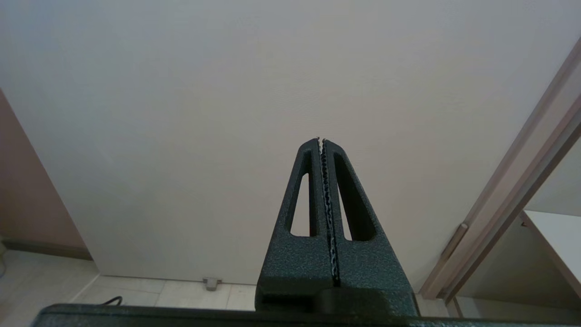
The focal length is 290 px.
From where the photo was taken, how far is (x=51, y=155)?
0.58 m

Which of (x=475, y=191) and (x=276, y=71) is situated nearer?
(x=276, y=71)

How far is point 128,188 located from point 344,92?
1.606 ft

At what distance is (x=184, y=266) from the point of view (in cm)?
79.9

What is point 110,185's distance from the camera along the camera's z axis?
0.62 m

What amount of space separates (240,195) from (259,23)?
13.40 inches

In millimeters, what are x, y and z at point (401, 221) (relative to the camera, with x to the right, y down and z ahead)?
(241, 126, 648)

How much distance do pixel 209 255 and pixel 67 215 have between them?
1.357 ft

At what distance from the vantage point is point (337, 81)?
45.7cm

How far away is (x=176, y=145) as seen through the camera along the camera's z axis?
0.55m

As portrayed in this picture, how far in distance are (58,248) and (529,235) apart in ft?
4.10

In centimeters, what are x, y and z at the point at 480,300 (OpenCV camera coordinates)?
(52.4, 37.7, 80.6)

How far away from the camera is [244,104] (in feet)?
1.60

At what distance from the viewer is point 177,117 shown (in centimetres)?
51.0

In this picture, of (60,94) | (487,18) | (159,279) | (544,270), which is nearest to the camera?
(487,18)

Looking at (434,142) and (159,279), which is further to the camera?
(159,279)

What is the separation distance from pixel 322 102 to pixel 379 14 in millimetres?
149

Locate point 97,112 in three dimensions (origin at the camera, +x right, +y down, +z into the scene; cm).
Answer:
(-34.4, -9.2, 51.3)

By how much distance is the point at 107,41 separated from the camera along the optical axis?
43.5 cm

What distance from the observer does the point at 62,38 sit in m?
0.44

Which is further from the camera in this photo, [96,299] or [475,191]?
[96,299]

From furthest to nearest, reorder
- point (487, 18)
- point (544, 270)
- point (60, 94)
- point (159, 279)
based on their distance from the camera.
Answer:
point (159, 279), point (544, 270), point (60, 94), point (487, 18)

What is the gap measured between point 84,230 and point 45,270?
0.28m
